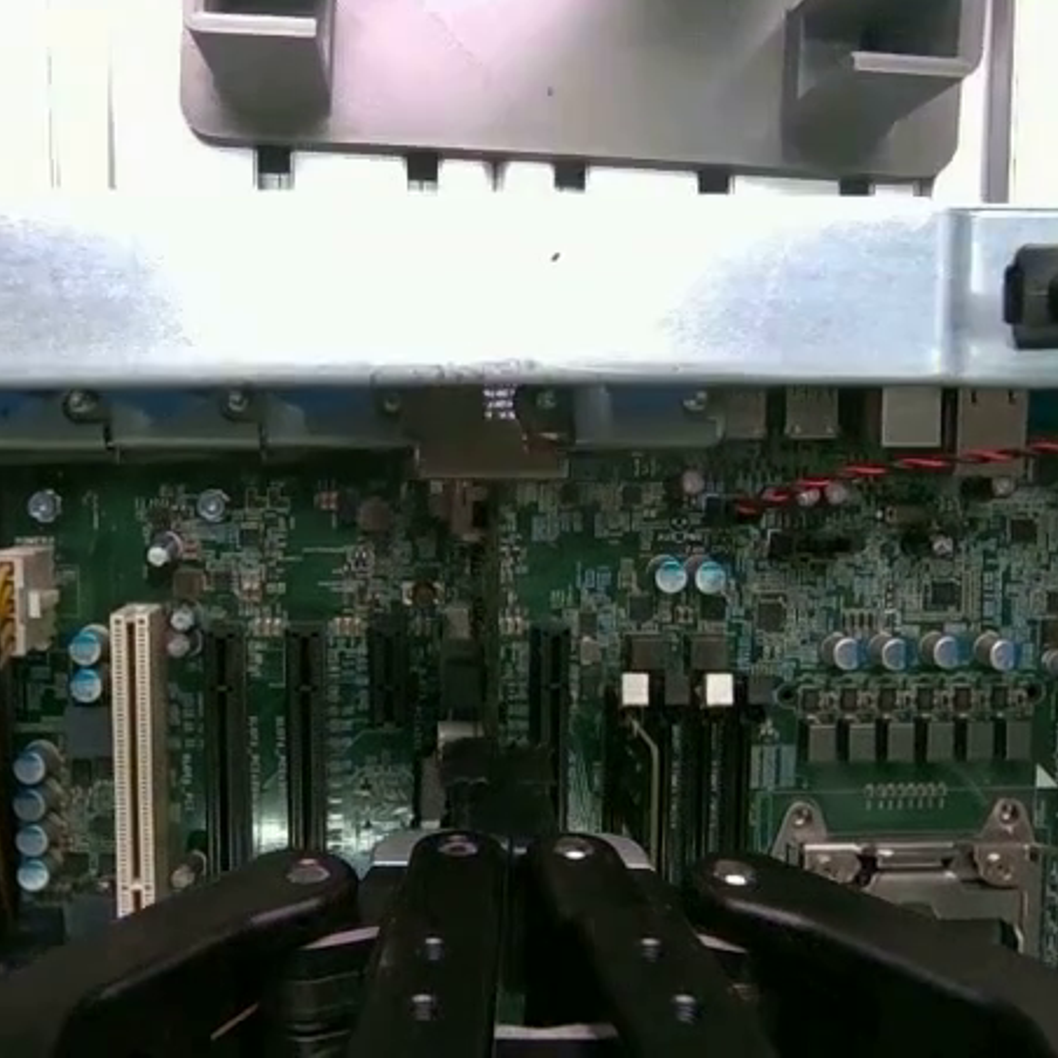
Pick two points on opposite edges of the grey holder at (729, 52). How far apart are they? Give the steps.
Real span ≈ 19.3 cm
Edge pixels: (183, 57), (979, 57)
Apparent span = 979 − 183 = 796 px
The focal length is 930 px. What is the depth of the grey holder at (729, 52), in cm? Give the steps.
Distance = focal length × real span / apparent span = 930 × 19.3 / 796 = 22.5 cm
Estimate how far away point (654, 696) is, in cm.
22.4
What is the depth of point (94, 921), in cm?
23.0
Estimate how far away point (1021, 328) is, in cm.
8.4
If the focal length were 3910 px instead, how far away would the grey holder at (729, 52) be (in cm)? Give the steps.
Distance = focal length × real span / apparent span = 3910 × 19.3 / 796 = 94.8 cm
